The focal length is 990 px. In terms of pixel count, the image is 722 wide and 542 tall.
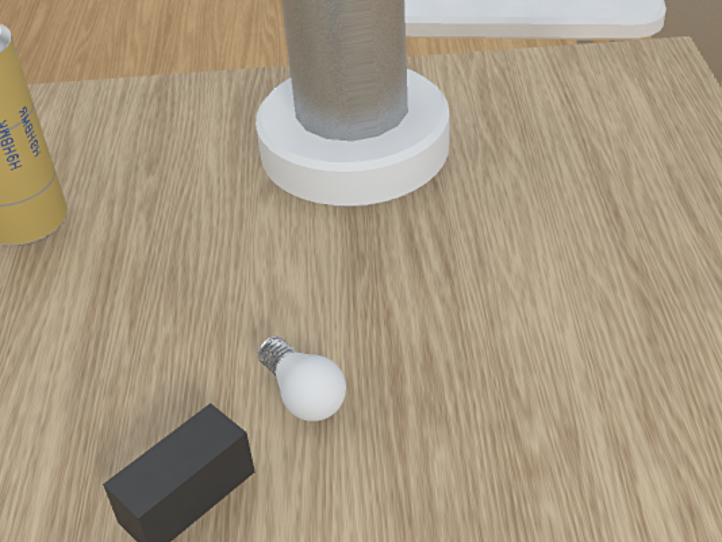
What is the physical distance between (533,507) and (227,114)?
38.5 centimetres

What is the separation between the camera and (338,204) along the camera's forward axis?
0.63m

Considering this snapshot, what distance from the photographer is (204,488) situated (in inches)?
18.10

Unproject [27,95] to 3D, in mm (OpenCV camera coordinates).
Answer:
(-193, -102, 575)

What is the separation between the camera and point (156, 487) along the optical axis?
44.4 centimetres

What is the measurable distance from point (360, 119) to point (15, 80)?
203 millimetres

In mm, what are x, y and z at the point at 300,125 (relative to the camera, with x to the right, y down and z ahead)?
(-39, -95, 641)

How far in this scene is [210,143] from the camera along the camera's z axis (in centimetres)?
69.2

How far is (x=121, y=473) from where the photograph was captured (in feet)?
1.48

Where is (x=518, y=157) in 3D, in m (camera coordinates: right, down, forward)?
(0.106, -0.076, 0.660)

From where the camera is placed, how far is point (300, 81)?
61.1cm

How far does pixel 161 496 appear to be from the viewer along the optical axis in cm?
44.0

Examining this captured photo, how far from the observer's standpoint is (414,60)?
0.76 meters

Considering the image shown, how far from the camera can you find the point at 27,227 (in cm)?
61.0
